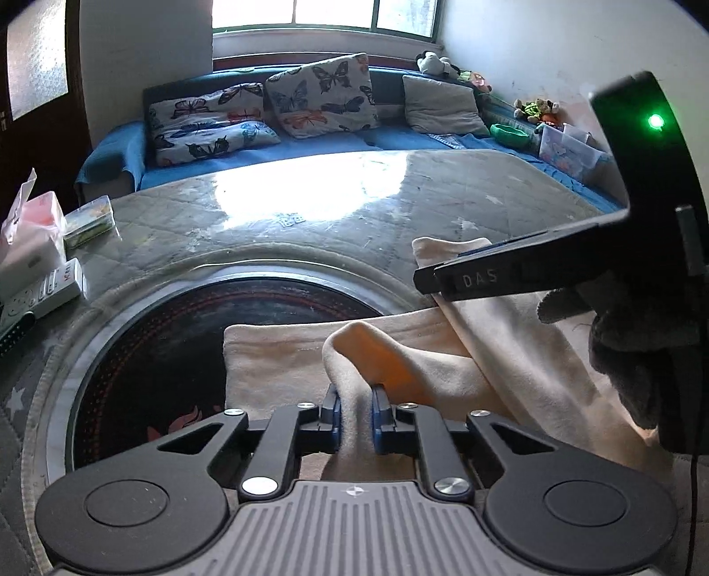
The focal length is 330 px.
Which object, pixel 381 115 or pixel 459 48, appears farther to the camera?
pixel 459 48

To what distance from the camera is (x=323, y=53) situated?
1.764 m

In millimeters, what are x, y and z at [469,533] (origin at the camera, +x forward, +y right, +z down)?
(46, 20, 39)

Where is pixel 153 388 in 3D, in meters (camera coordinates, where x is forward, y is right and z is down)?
(0.169, -0.123, 0.047)

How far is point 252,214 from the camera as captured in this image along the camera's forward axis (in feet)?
1.004

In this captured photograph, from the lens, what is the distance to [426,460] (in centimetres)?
7.1

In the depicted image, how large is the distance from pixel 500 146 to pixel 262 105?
4.633 feet

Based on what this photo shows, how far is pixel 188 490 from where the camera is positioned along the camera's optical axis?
0.177 feet

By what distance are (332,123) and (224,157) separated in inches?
25.63

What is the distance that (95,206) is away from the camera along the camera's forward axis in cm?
27.9

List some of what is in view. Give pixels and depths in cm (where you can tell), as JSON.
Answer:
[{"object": "blue sofa", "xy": [310, 146], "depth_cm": 139.0}, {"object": "grey quilted table cover", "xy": [355, 213], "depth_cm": 32.0}, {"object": "tissue pack", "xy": [36, 222]}, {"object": "cream garment", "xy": [275, 355], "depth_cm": 19.1}, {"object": "round dark plate", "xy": [177, 346], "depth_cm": 19.3}]

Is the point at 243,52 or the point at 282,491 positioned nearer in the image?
the point at 282,491

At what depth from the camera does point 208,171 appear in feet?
3.700

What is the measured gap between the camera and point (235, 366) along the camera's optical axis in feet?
0.596

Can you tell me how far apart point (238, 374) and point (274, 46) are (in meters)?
2.566

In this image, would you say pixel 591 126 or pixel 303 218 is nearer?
pixel 303 218

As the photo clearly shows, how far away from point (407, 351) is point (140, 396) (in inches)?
6.21

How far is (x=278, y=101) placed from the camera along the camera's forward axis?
1461mm
